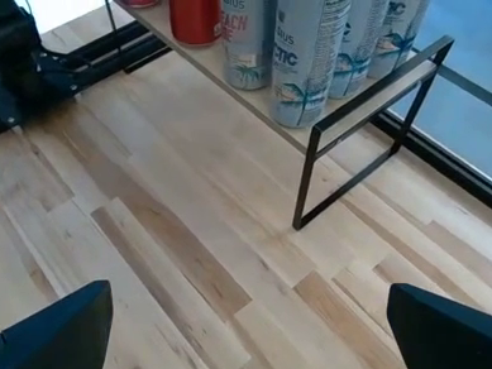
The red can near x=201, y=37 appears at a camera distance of 47.2 cm.
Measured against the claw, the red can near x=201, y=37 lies left.
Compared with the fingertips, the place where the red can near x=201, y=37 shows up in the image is higher.
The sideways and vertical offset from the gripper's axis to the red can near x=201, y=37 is 3.5 cm left and 9.6 cm up.
